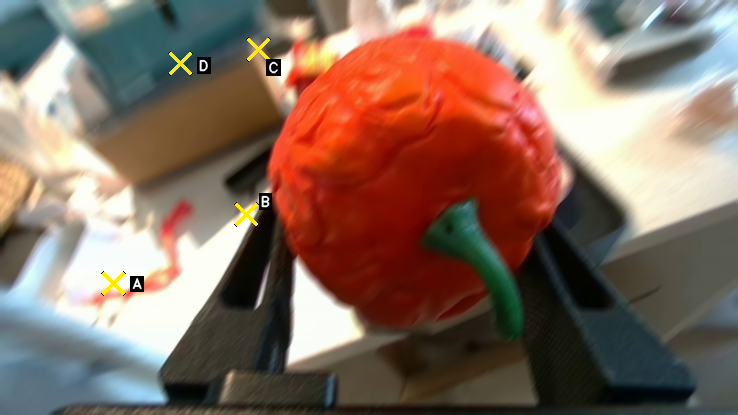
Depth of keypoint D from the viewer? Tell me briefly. 50.9 cm.
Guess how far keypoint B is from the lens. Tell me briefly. That's 54.0 cm.
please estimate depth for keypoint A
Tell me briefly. 51.3 cm, roughly.
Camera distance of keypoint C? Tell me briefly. About 53.3 cm.
